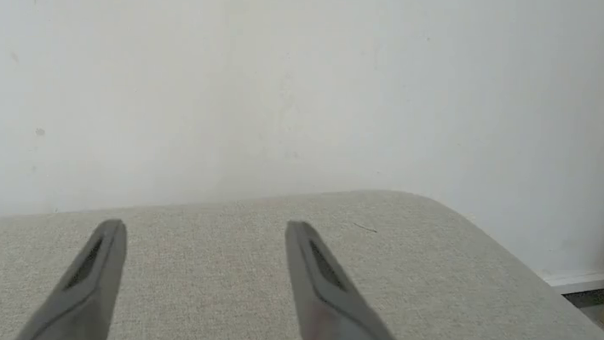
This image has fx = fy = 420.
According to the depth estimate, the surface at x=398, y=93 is 55.6 centimeters from the camera.
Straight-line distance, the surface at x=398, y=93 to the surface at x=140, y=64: 31.2 centimeters.
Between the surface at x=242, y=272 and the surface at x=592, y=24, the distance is 53.7 centimeters.
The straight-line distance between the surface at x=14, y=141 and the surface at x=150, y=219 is 22.7 centimeters.
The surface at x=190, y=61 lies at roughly 46.3 centimeters from the camera.
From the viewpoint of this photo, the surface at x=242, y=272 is 31.2 centimeters away.
